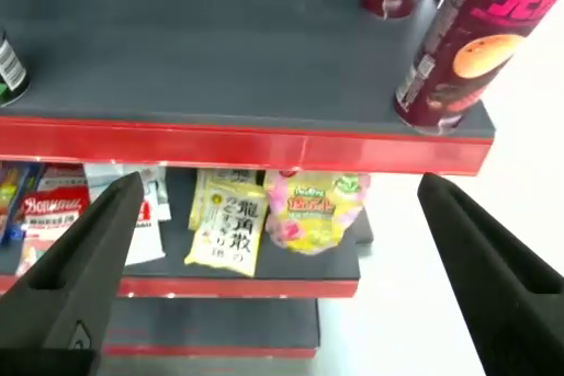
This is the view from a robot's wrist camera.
Operator: How wide is the yellow packet @ (228,231) where the fingers would close on it?
A: 0.30 m B: 0.12 m C: 0.07 m D: 0.19 m
Robot: B
Operator: Can you tell me whether the yellow packet @ (228,231) or the can @ (480,29) is closer to the camera?
A: the yellow packet B: the can
Robot: B
